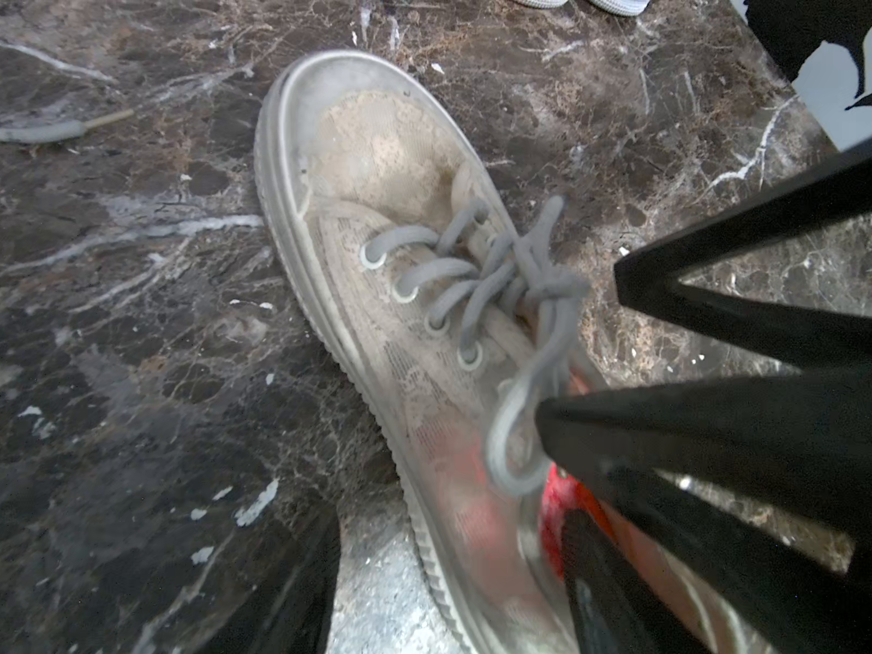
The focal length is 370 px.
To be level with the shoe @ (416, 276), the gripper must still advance 0.04 m.
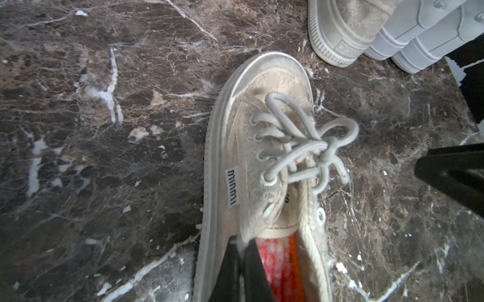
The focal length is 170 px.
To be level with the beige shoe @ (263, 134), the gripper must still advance 0.04 m.
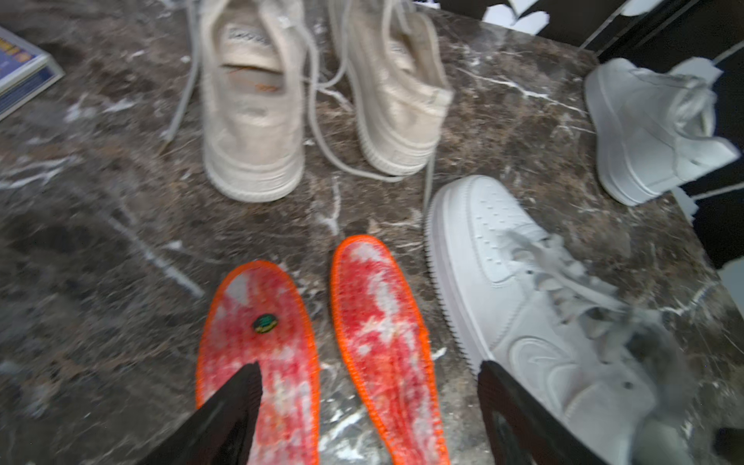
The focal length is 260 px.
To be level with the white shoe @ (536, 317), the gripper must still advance 0.08 m.
